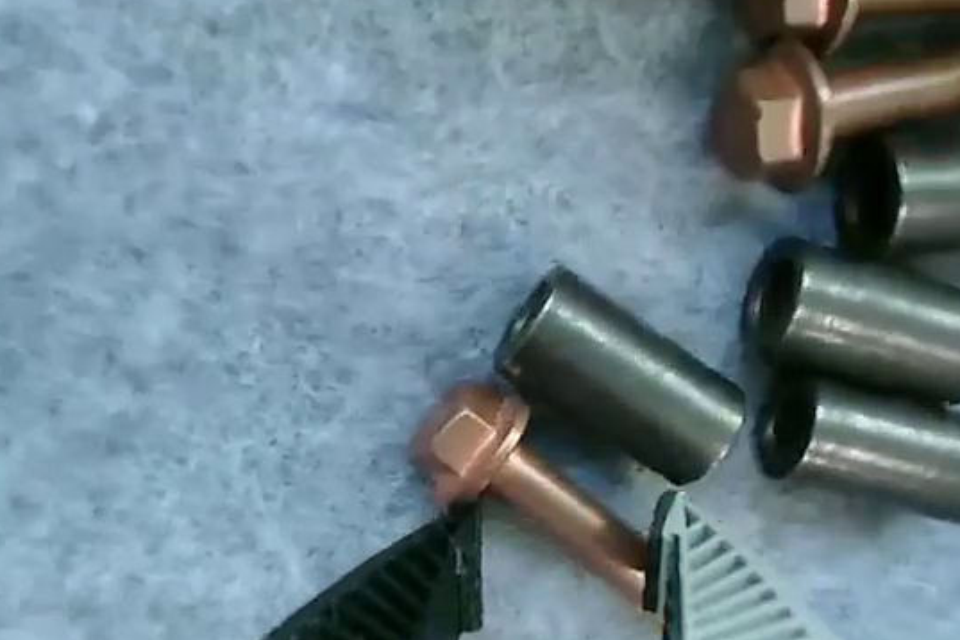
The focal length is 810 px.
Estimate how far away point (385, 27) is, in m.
0.10
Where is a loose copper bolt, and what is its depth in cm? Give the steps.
Position in the image: (524, 481)
Edges: (422, 422), (627, 524)
Apparent size = sqrt((627 - 422)^2 + (524 - 422)^2) = 229 px
Real size: about 3.5 cm
Depth = focal length * real size / apparent size = 810 * 3.5 / 229 = 12.4 cm
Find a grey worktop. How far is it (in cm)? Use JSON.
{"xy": [163, 247], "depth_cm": 10.5}
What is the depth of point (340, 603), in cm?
10.1
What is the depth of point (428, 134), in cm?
10.5
